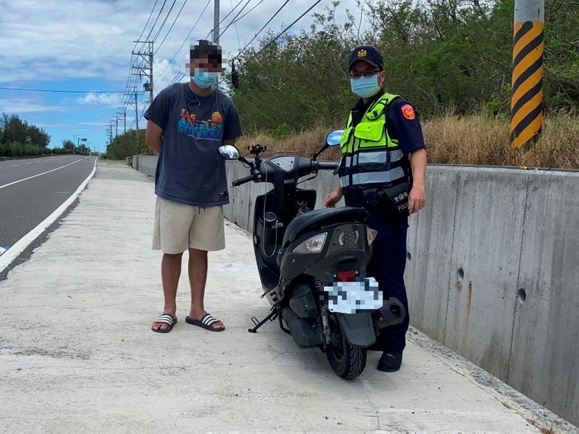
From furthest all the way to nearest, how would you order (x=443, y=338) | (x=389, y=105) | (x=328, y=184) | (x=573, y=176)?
(x=328, y=184), (x=443, y=338), (x=389, y=105), (x=573, y=176)

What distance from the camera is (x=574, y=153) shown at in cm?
384

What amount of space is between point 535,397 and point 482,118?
3859mm

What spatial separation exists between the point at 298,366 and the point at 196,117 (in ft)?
6.32

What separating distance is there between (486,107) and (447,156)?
2686mm

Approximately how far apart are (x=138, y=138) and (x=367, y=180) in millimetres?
70954

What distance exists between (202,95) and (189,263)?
130cm

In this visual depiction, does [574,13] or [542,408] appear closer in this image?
[542,408]

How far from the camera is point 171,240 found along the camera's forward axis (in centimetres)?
425

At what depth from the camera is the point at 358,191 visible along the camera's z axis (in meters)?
3.65

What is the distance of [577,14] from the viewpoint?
7.79 metres

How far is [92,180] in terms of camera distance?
81.0 ft

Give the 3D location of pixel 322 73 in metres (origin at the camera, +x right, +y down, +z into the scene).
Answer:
(0.95, -4.15, 16.42)

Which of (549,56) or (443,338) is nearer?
(443,338)

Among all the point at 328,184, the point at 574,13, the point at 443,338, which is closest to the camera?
the point at 443,338

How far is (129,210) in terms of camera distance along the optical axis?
41.1ft

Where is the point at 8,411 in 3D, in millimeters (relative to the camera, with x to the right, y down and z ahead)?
(-1399, 970, 2830)

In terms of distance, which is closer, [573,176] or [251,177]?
[573,176]

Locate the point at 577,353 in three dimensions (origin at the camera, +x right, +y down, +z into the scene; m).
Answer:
(1.43, 0.67, 2.81)

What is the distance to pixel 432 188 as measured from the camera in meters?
4.27

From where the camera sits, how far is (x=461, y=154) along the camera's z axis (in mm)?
5023

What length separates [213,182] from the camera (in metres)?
4.33

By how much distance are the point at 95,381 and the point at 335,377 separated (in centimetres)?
142
